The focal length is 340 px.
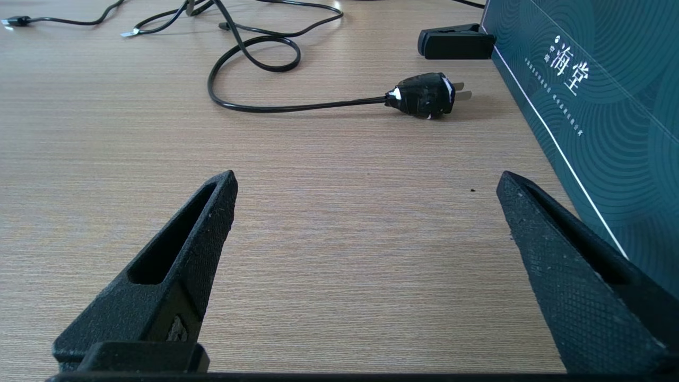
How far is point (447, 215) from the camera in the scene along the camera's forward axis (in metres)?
0.177

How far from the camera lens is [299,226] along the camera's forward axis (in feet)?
0.581

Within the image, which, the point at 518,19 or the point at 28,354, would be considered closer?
the point at 28,354

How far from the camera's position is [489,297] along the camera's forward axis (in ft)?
0.476

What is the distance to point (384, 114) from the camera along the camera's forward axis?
24.3 centimetres

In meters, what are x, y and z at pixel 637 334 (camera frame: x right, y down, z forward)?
(0.054, 0.026, 0.062)

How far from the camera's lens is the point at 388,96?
230 millimetres

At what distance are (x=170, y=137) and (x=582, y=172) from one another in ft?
0.824

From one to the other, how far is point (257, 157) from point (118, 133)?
10.9 centimetres

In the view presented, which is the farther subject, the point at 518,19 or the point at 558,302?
the point at 518,19

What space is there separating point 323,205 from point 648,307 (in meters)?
0.141

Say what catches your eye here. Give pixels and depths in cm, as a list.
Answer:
- dark teal box (600,106): 16.0 cm
- black plug (424,95): 22.2 cm

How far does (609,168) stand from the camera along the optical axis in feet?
0.499

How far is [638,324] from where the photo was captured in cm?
6.1

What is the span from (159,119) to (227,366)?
7.58 inches

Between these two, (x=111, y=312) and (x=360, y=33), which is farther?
(x=360, y=33)

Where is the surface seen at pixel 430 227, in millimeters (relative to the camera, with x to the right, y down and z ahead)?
(45, 18, 173)

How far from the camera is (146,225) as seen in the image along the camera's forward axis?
0.598ft
